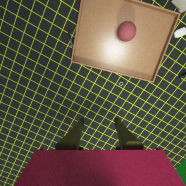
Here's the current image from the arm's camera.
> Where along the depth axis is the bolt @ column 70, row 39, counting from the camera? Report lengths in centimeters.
Its depth is about 28.4 centimeters.
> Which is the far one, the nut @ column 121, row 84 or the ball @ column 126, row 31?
I think the nut.
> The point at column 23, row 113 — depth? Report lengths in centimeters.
36.0 centimeters, roughly.
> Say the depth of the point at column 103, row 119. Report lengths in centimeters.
About 35.3 centimeters from the camera.
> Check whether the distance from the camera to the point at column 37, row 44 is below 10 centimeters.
Nope
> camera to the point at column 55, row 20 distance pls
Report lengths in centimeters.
The depth is 28.0 centimeters.
